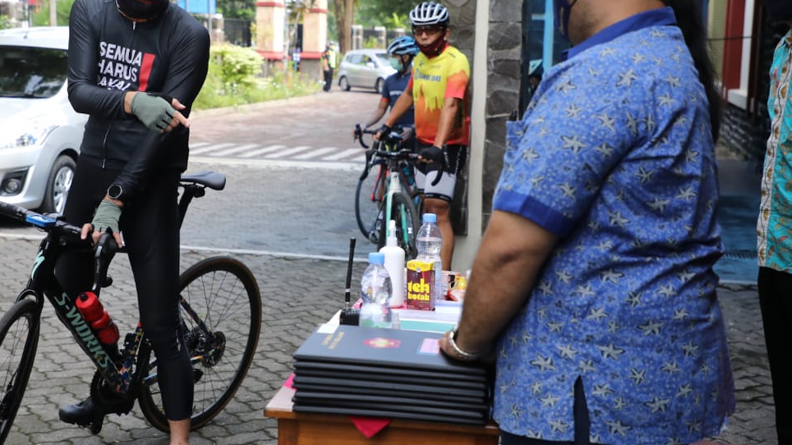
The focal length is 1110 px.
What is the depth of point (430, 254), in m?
4.18
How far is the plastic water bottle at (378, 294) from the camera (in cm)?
334.8
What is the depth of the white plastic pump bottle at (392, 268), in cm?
350.8
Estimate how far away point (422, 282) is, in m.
3.40
